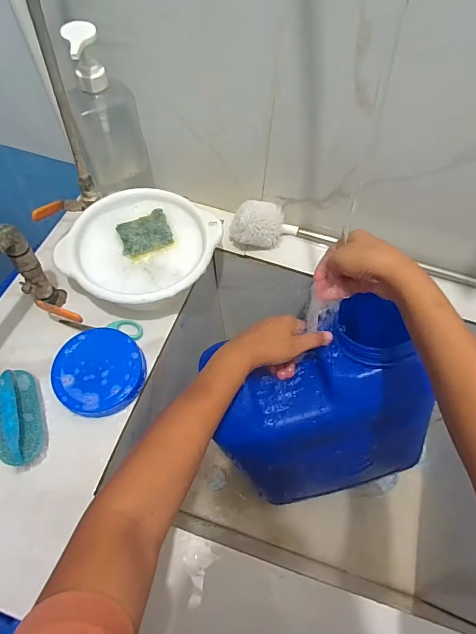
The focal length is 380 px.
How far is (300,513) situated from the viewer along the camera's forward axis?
0.830 meters

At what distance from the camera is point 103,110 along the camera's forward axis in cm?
52.9

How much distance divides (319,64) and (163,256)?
12.41 inches

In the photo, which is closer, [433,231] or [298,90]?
[298,90]

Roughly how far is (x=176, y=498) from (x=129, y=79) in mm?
544

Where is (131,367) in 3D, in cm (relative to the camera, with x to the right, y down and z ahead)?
(-14.2, 6.8, 51.4)

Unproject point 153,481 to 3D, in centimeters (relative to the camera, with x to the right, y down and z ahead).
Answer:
(-7.3, 14.1, 32.9)

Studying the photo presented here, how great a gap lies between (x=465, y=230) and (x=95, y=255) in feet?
1.776

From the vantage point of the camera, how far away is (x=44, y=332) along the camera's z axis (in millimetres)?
569

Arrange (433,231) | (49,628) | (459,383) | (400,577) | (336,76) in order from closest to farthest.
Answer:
(49,628)
(459,383)
(336,76)
(433,231)
(400,577)

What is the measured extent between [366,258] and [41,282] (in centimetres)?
43.4

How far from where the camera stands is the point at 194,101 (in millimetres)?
553

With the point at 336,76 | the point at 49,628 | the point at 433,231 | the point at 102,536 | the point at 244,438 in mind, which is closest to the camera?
the point at 49,628

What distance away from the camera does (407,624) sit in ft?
1.356

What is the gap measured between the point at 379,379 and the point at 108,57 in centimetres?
56.1

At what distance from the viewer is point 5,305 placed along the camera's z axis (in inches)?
22.67

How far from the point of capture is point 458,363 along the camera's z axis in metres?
0.314

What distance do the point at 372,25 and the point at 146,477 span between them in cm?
50.6

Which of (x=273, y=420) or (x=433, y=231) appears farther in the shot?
(x=433, y=231)

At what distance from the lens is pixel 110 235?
580 millimetres

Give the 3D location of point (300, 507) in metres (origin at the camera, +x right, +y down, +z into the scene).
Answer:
(0.138, 0.418, 0.836)

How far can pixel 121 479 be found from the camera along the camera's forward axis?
319mm
